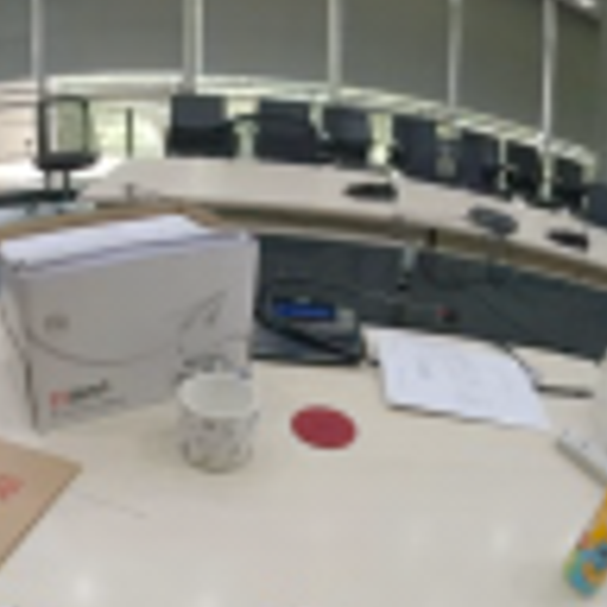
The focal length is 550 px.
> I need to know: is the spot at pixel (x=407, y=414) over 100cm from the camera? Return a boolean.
False
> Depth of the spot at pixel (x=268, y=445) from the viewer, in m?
Approximately 0.683m.
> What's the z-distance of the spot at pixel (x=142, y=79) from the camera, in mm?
Approximately 4768mm.
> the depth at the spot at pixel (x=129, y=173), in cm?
Approximately 233.3cm.
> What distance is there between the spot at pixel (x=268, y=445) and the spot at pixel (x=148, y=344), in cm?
Approximately 19.9cm.
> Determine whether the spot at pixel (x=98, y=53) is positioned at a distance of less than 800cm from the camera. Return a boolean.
True
